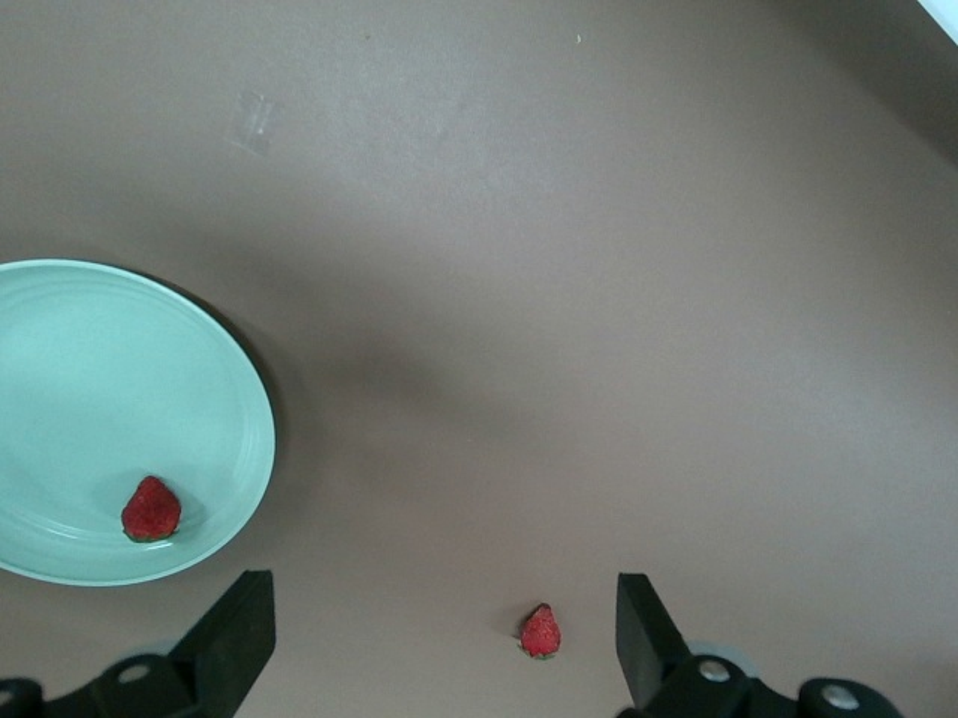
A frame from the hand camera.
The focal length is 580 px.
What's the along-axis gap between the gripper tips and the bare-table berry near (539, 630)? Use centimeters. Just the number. 25.2
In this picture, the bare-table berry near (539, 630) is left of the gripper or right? right
